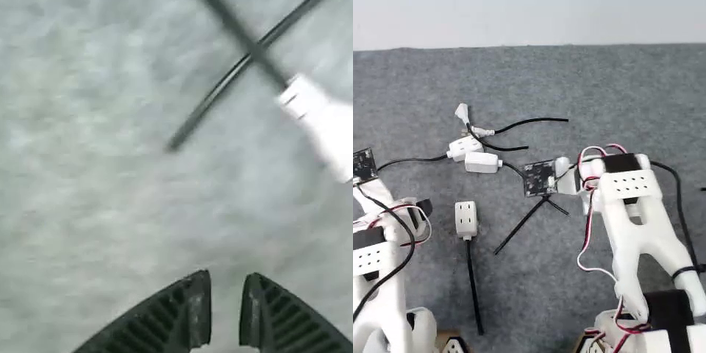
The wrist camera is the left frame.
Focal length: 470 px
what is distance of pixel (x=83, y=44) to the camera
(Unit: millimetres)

About 147 mm.

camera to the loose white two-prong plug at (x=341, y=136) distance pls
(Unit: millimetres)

About 172 mm.

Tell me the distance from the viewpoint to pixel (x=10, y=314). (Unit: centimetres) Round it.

About 18 cm.

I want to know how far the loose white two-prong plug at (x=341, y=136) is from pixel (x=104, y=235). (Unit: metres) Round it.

About 0.09 m.

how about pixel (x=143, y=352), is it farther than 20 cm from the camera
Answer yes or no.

No.

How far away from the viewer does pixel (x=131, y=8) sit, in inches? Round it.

About 6 in.

